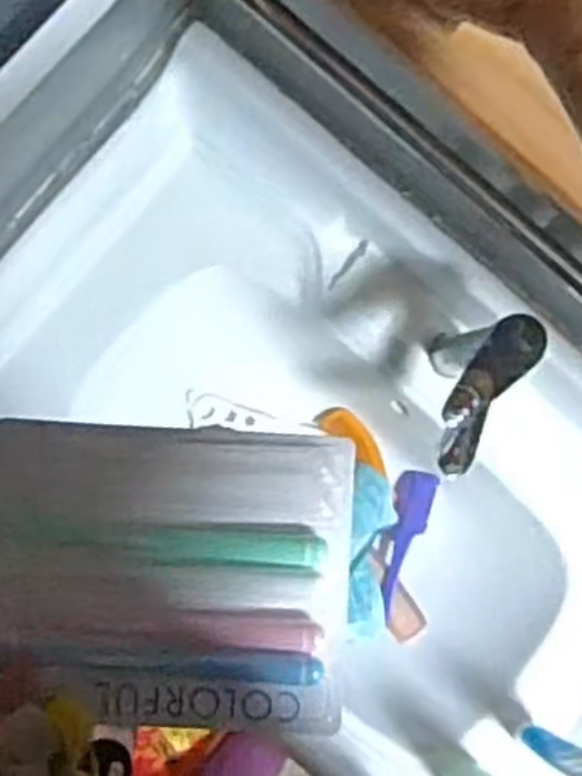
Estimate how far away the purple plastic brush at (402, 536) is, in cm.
108.4
